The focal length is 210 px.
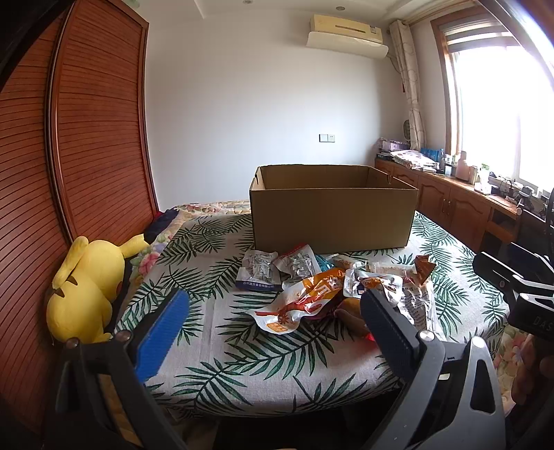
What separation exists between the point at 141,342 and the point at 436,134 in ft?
7.630

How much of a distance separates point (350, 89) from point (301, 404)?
2.433 meters

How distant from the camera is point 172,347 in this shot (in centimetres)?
19.7

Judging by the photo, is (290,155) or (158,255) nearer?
(158,255)

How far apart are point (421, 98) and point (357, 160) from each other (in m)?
1.055

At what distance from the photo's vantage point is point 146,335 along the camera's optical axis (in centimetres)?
6.5

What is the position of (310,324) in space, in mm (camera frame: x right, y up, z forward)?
(42, -112, 233)

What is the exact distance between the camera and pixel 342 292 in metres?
0.249

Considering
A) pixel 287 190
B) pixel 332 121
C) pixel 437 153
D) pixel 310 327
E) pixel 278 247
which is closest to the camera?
pixel 310 327

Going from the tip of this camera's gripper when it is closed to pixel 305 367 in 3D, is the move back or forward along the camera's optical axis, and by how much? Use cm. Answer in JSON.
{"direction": "forward", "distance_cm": 4.9}

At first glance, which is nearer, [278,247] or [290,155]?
[278,247]

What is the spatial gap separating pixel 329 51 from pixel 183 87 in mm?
1545

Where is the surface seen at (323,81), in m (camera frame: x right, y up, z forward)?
(0.489, 1.507, 1.735)

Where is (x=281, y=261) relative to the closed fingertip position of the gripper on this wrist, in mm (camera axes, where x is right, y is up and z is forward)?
(9, -13, 190)

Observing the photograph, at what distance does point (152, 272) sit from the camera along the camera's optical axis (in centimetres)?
32.6

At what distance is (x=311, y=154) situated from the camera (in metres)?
2.072

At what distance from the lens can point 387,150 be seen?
6.170 feet

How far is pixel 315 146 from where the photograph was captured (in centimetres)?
204.0

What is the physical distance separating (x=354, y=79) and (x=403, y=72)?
0.564 metres

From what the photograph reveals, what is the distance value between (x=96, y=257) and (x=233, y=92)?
1911mm

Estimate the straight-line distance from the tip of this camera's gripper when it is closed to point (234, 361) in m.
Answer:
0.125

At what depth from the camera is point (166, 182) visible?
204.3 centimetres

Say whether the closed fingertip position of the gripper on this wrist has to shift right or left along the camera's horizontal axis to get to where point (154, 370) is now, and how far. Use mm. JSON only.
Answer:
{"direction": "left", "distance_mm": 49}

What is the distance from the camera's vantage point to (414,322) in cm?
19.0

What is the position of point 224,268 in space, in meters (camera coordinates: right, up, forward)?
(-0.085, -0.064, 0.341)

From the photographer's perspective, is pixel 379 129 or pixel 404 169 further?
pixel 379 129

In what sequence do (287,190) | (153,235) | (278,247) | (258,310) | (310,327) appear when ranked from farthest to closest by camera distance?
(153,235) → (278,247) → (287,190) → (258,310) → (310,327)
